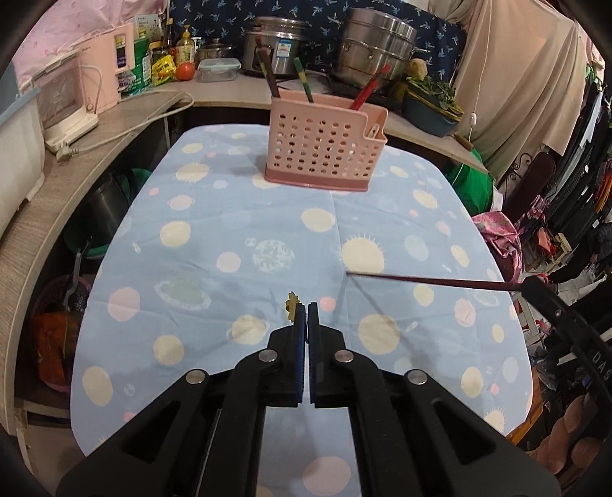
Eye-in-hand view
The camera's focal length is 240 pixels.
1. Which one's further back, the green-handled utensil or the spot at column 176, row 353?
The green-handled utensil
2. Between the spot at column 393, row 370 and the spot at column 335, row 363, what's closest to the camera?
The spot at column 335, row 363
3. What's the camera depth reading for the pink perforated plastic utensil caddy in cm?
About 32.8 cm
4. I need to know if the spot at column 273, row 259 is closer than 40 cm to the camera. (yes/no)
Yes
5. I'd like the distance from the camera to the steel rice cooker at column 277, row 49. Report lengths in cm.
About 59.8 cm
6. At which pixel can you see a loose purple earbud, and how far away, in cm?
No loose purple earbud in view, so I can't say.
